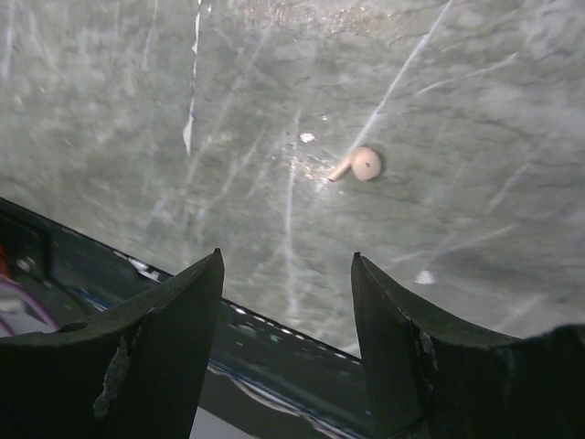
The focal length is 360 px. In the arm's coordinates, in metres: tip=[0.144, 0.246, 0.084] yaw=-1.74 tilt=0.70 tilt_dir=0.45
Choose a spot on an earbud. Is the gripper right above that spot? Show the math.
Earbud: pixel (364, 162)
Spot straight below the gripper: (348, 211)
Gap right in the image ≈ 0.012 m
Gap up in the image ≈ 0.031 m
Image right, in the arm's axes = (cos(yaw), sin(yaw)) = (cos(-1.74), sin(-1.74)) = (-0.168, -0.986)
Image up, in the arm's axes = (-sin(yaw), cos(yaw)) = (0.986, -0.168)
Move = gap right * image right + gap up * image up = 0.012 * (-0.168, -0.986) + 0.031 * (0.986, -0.168) = (0.029, -0.017) m
Goal = tip + move = (0.144, 0.246) + (0.029, -0.017) = (0.173, 0.229) m
Length of the move = sqrt(0.029^2 + (-0.017)^2) = 0.034 m
Lined up (within 0.02 m)? 0.034 >= 0.02, so no
